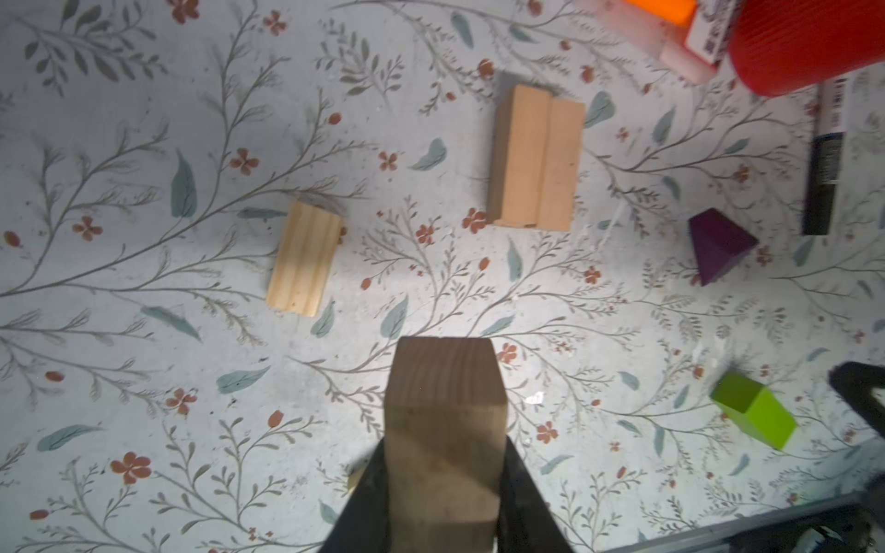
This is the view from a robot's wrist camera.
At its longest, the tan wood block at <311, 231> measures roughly 59 millimetres.
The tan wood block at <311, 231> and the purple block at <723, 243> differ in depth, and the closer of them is the tan wood block.
